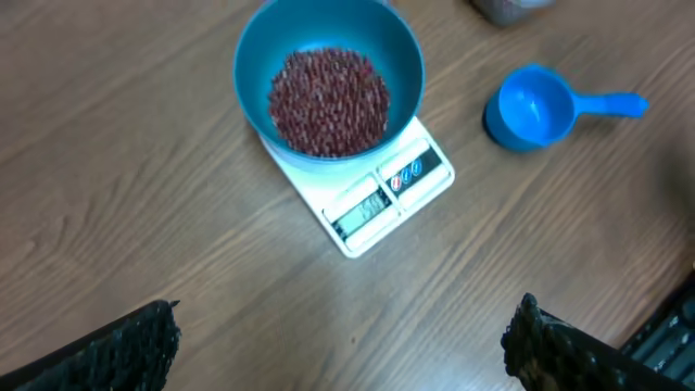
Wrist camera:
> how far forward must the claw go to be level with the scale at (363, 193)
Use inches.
10.5 in
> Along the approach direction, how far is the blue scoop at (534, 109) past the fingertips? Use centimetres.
35.1 cm
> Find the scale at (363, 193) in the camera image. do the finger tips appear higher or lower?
lower
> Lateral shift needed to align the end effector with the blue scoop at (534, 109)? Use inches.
8.7 in right
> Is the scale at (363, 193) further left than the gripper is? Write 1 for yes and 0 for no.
0
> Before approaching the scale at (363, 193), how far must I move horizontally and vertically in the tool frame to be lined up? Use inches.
0.6 in right and 3.6 in down
